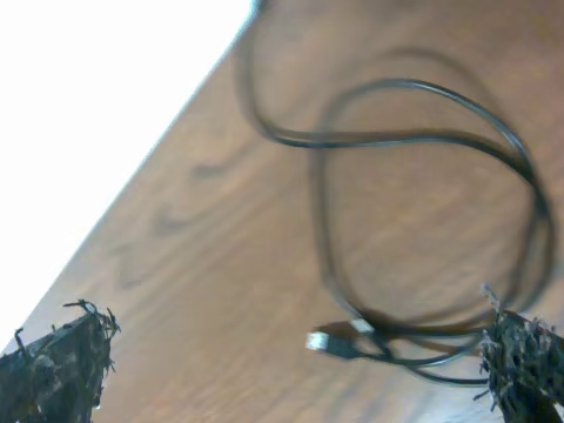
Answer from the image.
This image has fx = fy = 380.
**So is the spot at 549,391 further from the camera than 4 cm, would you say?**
yes

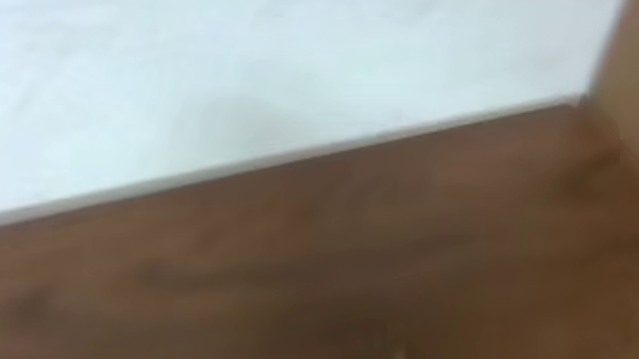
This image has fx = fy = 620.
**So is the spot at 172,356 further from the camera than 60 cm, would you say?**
no

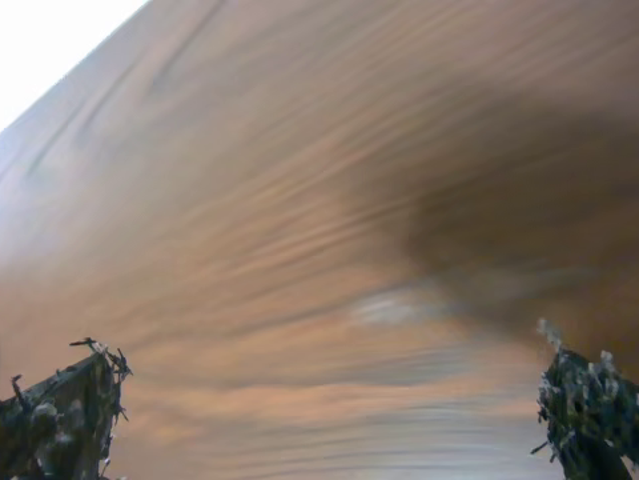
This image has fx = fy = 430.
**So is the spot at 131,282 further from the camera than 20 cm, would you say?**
yes

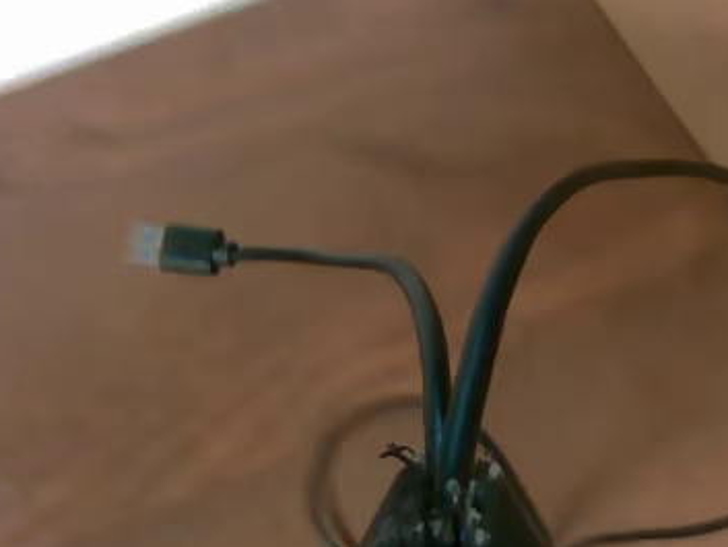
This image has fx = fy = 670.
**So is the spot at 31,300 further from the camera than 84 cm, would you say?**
no

